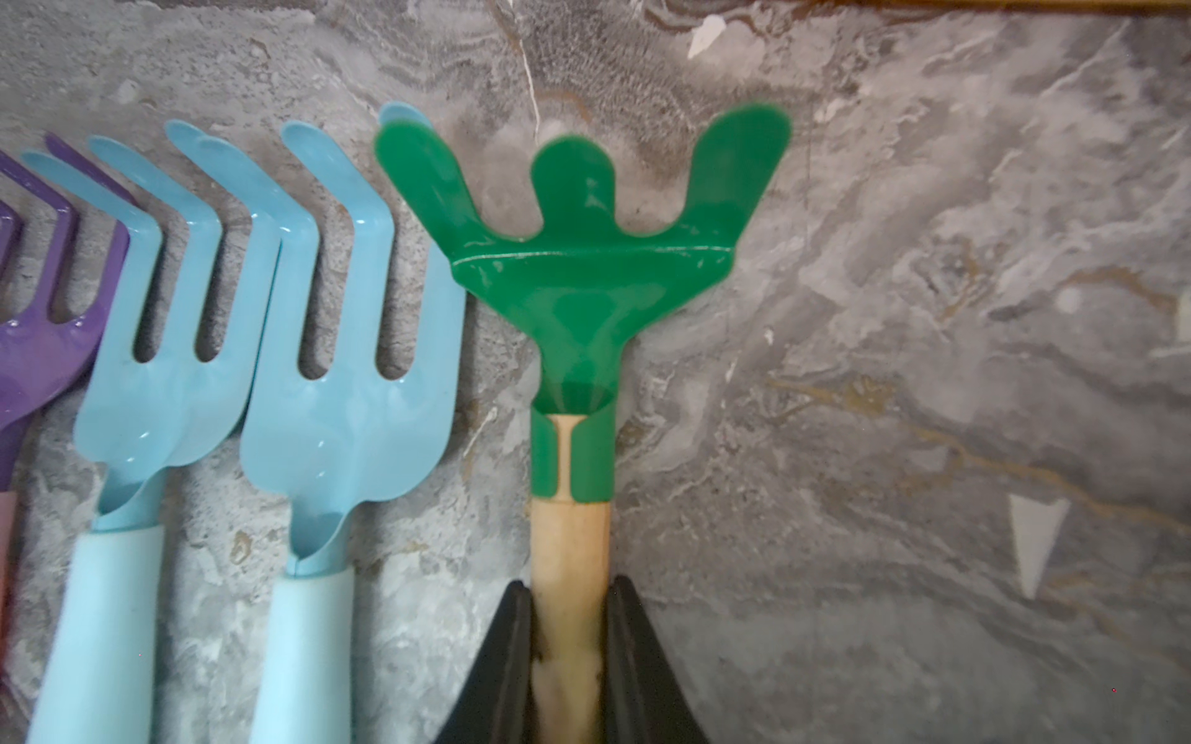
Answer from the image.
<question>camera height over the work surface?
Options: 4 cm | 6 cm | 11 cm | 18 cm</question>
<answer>11 cm</answer>
